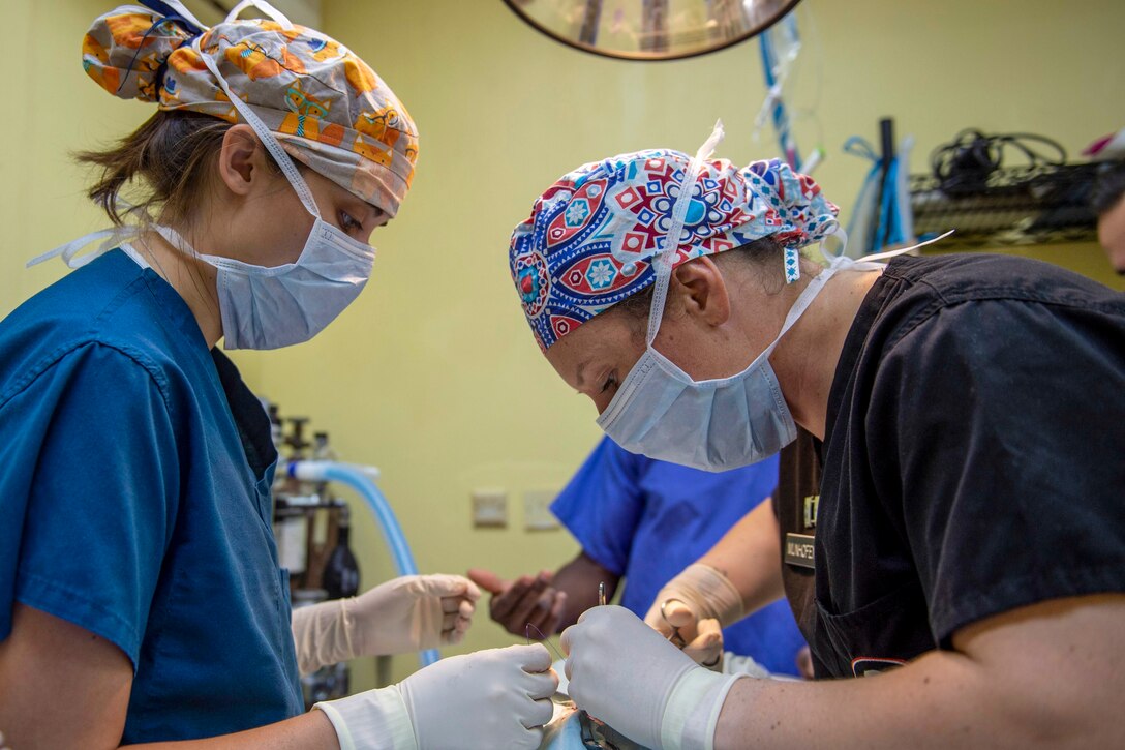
Prompt: Give the true size of the red white and blue patterned scrub cap seen at <637, 221> along its longest axis.
Response: Roughly 25.2 centimetres at its longest.

Prompt: Depth reading at the surgical mask tie string seen at <674, 230>?
Response: I'd say 91.3 centimetres.

Prompt: In the real world, how wide is the surgical mask tie string seen at <674, 230>?
Response: 0.9 centimetres wide.

Prompt: Which object has the greater depth, the red white and blue patterned scrub cap seen at <637, 221> or the white latex glove seen at <385, 621>?
Response: The farther one is the white latex glove.

Prompt: From the red white and blue patterned scrub cap seen at <637, 221>, how far is the surgical mask tie string seen at <674, 230>?
Response: Looks like 3.0 centimetres.

